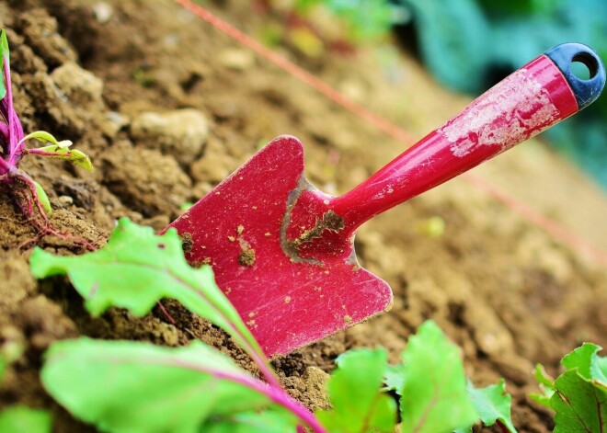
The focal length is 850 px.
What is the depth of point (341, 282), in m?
0.40
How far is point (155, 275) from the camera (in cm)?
32.7
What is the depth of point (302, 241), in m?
0.41
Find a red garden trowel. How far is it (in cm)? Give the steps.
Pixel: (317, 227)
Edges: (222, 286), (597, 62)
Size in pixels = sqrt((597 - 222)**2 + (286 - 62)**2) = 437 px
True size ~ 20.5 cm
Depth = focal length * true size / size in pixels = 850 * 20.5 / 437 = 39.9 cm
